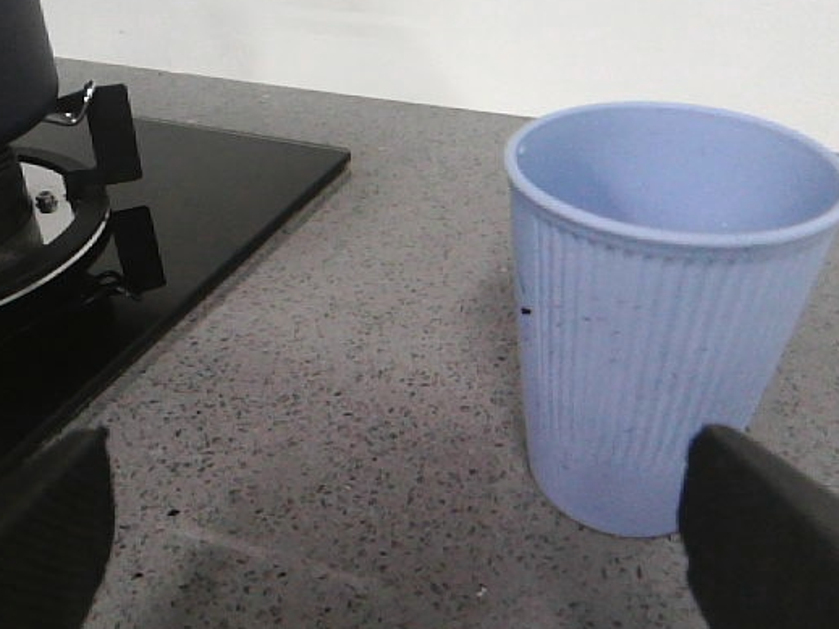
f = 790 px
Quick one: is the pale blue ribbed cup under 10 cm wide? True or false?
True
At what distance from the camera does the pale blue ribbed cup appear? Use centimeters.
Approx. 17.3 cm
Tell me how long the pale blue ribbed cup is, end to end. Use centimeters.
Approx. 12.2 cm
